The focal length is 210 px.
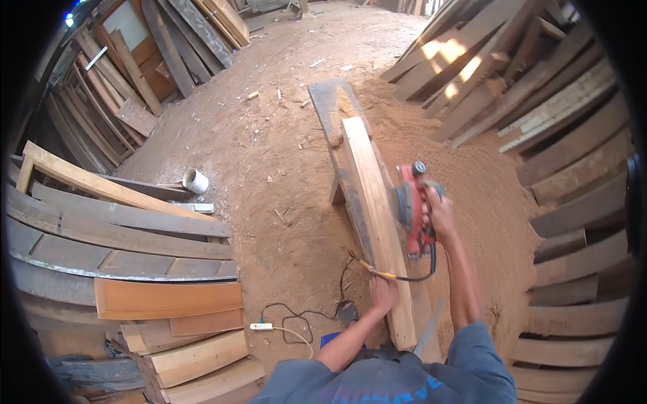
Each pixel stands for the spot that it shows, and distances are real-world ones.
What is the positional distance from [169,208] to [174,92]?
219.9 centimetres

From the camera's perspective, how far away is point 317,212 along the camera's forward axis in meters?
1.414

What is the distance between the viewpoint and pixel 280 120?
1.741 metres

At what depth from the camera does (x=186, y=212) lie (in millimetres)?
1210

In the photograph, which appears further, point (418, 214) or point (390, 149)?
point (390, 149)

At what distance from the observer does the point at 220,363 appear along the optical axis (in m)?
0.889

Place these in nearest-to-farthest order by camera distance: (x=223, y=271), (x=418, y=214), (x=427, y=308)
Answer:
1. (x=418, y=214)
2. (x=427, y=308)
3. (x=223, y=271)

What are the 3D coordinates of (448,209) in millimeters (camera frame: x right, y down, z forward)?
(285, 10, 413)

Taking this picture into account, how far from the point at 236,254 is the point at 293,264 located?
0.443m

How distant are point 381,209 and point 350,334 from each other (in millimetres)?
374

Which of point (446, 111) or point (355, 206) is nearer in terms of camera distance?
point (355, 206)

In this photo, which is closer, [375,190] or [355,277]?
[375,190]

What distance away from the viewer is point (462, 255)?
36.8 centimetres

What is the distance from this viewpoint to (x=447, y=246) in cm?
41.0

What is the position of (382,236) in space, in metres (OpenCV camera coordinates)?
(0.176, 0.092, 0.602)

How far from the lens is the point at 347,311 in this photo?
4.038 feet

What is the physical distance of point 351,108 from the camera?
81.5 centimetres

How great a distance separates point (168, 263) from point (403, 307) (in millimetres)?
1077

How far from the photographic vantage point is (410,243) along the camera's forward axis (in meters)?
0.532

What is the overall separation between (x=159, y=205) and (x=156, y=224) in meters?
0.134

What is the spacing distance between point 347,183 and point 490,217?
751 mm

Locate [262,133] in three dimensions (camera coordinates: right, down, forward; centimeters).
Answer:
(-54.3, -64.2, 172.4)

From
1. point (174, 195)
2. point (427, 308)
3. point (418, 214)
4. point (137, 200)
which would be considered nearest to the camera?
point (418, 214)
